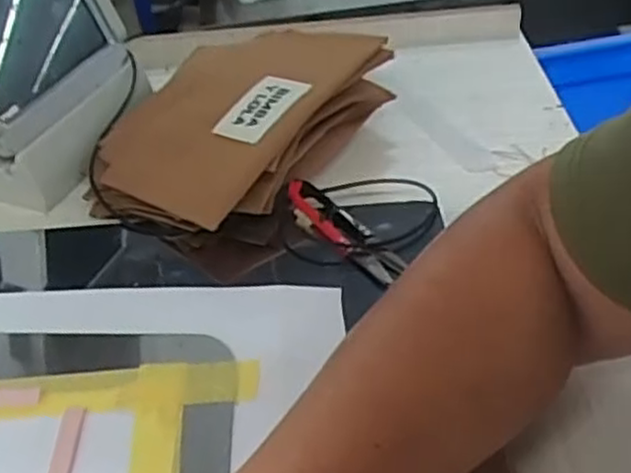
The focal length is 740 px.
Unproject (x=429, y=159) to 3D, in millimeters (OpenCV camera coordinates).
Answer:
(80, -55, 523)

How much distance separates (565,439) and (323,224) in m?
0.18

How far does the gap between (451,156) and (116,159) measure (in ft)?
0.76

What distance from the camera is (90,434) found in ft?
1.12

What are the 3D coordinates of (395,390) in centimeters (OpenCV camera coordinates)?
(3.0, 5.7, 27.4)

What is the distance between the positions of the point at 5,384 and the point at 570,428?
27.6 centimetres

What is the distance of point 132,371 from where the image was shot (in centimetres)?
36.5

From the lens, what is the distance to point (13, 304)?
0.41 meters

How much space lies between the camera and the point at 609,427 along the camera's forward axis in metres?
0.35

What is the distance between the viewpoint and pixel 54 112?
0.51 meters

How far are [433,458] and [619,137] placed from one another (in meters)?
0.14

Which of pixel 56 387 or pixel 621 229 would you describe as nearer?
pixel 621 229

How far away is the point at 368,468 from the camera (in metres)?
0.26

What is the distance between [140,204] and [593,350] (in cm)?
27.9

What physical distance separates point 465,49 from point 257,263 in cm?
30.8

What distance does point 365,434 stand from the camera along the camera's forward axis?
26.3 centimetres

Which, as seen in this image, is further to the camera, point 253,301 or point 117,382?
point 253,301

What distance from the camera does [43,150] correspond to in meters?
0.50

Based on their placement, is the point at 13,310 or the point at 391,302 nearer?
the point at 391,302

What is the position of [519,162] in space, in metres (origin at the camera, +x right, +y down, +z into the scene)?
(0.140, -0.051, 0.513)

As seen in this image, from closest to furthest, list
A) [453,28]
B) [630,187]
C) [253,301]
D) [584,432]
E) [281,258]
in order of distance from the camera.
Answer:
1. [630,187]
2. [584,432]
3. [253,301]
4. [281,258]
5. [453,28]

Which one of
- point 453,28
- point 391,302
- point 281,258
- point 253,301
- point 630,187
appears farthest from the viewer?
point 453,28

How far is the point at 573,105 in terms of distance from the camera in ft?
2.49
